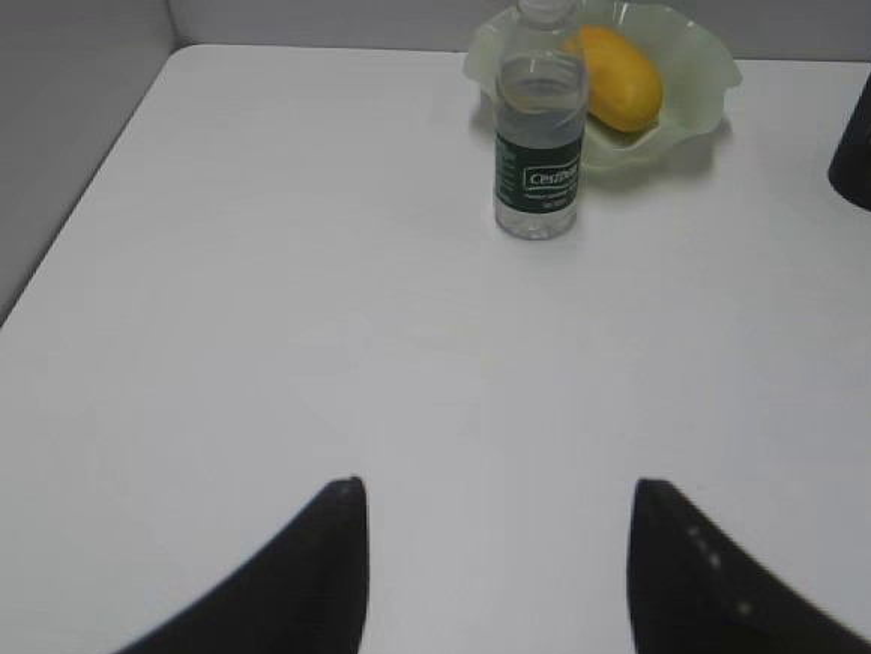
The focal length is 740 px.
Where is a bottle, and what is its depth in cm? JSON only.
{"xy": [542, 74], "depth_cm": 44.0}
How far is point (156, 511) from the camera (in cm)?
37.7
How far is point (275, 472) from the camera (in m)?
0.39
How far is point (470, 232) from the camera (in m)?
0.52
